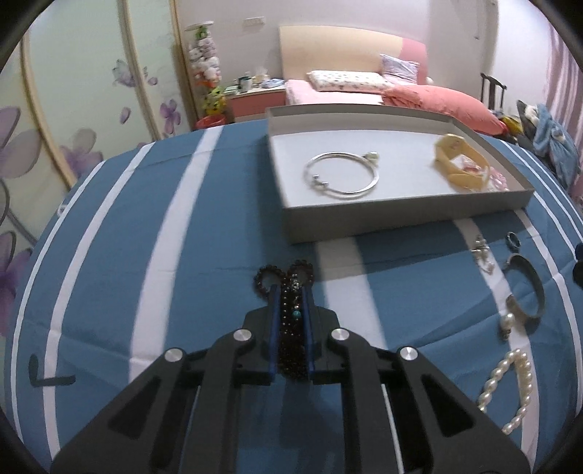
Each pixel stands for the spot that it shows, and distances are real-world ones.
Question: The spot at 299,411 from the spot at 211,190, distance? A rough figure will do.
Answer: 8 in.

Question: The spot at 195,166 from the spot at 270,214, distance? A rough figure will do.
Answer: 5 in.

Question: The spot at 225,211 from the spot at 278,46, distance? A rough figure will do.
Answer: 80 in.

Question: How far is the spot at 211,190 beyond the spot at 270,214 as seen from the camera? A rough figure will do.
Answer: 1 in.

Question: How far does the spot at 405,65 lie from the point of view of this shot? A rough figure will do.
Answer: 55 in.

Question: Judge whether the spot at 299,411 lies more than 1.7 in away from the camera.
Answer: Yes.

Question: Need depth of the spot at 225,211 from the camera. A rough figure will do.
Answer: 7 in.

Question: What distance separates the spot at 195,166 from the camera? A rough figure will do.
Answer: 9 in.

